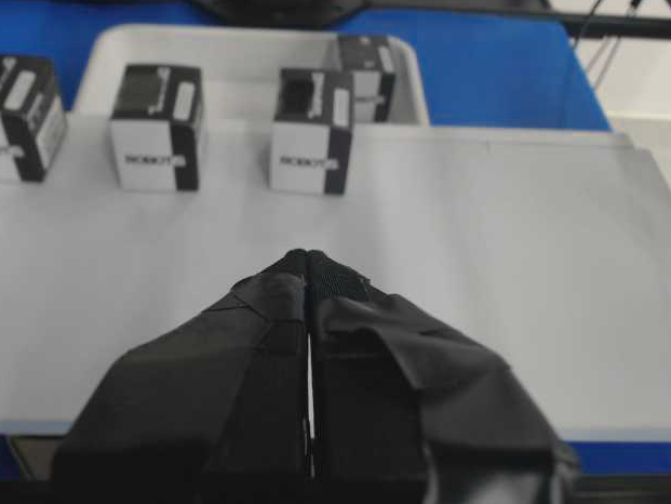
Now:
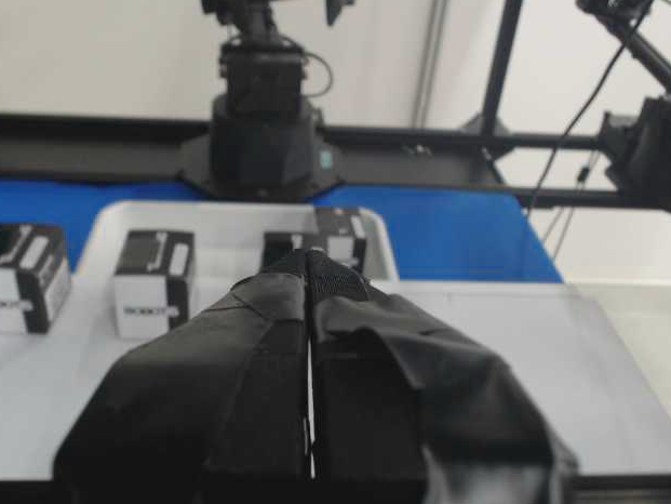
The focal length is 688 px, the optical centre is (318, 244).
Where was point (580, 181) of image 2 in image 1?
[634, 5]
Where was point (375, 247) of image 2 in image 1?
[404, 83]
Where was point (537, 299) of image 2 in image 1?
[585, 149]
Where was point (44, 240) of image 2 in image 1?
[31, 76]
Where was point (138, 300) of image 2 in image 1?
[140, 147]
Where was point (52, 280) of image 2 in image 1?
[43, 123]
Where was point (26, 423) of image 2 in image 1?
[25, 282]
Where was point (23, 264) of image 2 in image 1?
[8, 105]
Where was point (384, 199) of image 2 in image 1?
[414, 25]
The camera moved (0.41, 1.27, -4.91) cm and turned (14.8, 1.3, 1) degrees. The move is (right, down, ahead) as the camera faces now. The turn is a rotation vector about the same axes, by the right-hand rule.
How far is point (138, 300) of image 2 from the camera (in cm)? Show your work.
In image 1: (140, 147)
Lens distortion: small
Corrected for the turn = (140, 147) rotated by (-14.8, -1.3, -1) degrees = (123, 329)
Parallax in y = 329 - 300 = 29 px
Pixels from centre = 329 - 244 = 85 px
Depth = (focal length * move down - pixels from centre * move ahead) / parallax = (688 * 1.27 - 85 * (-4.91)) / 29 = (873.76 - (-417.35)) / 29 = 1291.11 / 29 = 44.5 cm
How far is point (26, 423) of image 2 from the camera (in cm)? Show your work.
In image 1: (25, 282)
Lens distortion: small
Corrected for the turn = (25, 282) rotated by (-14.8, -1.3, -1) degrees = (-7, 474)
Parallax in y = 474 - 423 = 51 px
Pixels from centre = 474 - 244 = 230 px
Depth = (focal length * move down - pixels from centre * move ahead) / parallax = (688 * 1.27 - 230 * (-4.91)) / 51 = (873.76 - (-1129.3)) / 51 = 2003.06 / 51 = 39.3 cm
